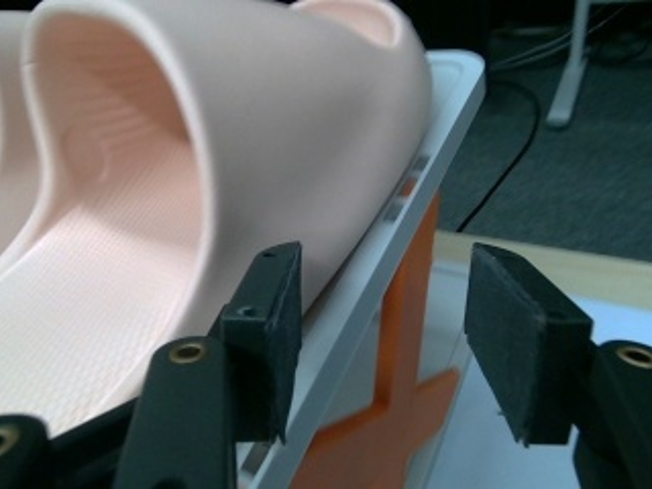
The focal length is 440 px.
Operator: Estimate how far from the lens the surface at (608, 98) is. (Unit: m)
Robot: approximately 1.47 m
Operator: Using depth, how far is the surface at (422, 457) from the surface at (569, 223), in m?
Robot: approximately 1.12 m
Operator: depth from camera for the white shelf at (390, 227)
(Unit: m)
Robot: approximately 0.14 m
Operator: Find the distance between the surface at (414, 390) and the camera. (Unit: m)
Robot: approximately 0.19 m
